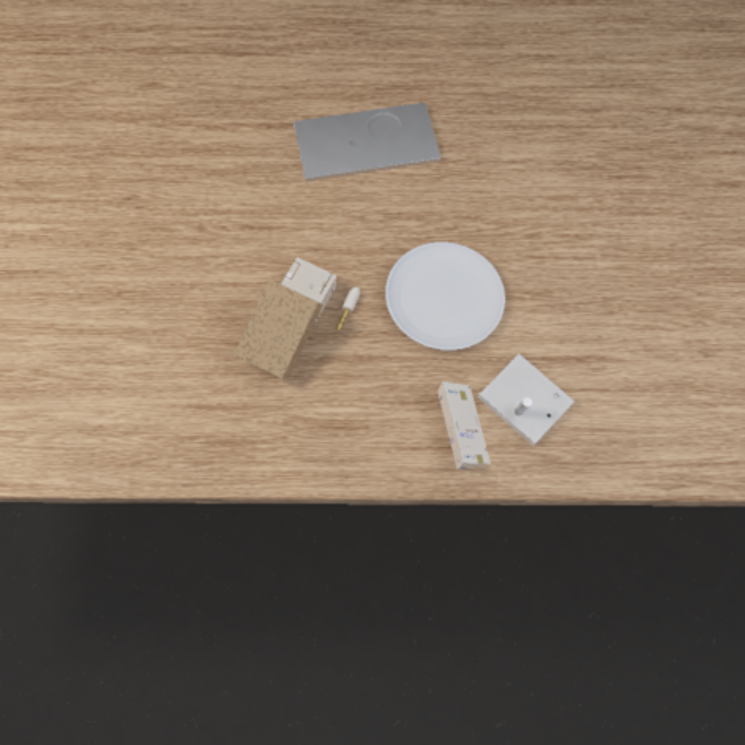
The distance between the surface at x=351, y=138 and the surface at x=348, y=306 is 25.2 centimetres.
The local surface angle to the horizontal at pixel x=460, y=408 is 41°.
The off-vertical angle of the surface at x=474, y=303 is 90°.
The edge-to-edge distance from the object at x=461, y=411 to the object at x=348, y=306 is 13.8 centimetres.
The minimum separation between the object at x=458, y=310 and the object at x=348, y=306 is 3.2 centimetres.
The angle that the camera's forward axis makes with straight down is 21°.
